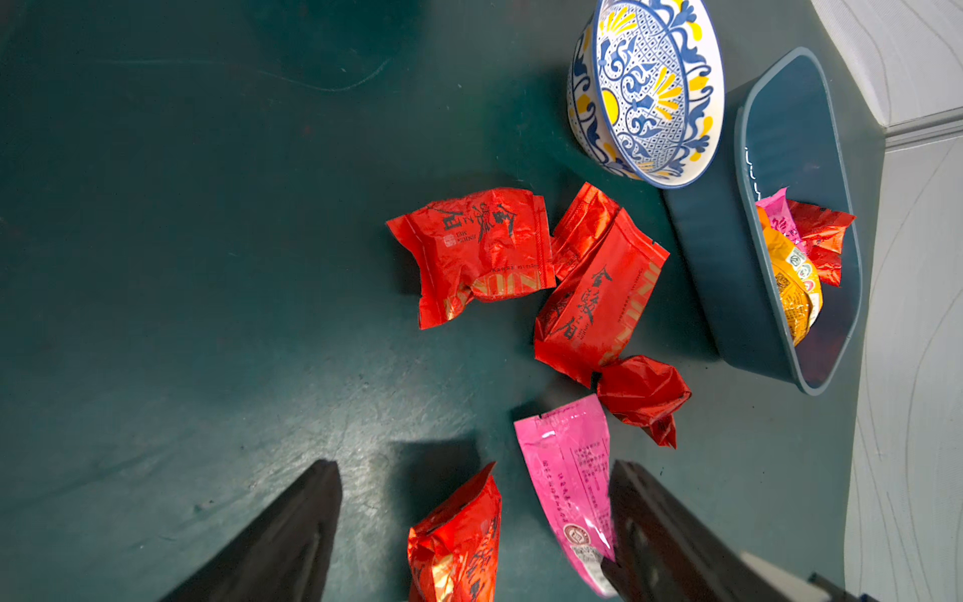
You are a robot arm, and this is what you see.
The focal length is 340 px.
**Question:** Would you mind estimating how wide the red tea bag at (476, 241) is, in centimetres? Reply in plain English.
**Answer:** Side to side, the width of the red tea bag at (476, 241) is about 5.1 cm.

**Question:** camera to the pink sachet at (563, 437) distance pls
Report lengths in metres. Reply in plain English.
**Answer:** Measured from the camera, the pink sachet at (563, 437) is 0.206 m away.

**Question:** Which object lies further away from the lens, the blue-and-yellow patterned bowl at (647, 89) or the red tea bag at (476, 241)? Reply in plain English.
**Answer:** From the camera's viewpoint, the farther of the blue-and-yellow patterned bowl at (647, 89) and the red tea bag at (476, 241) is the blue-and-yellow patterned bowl.

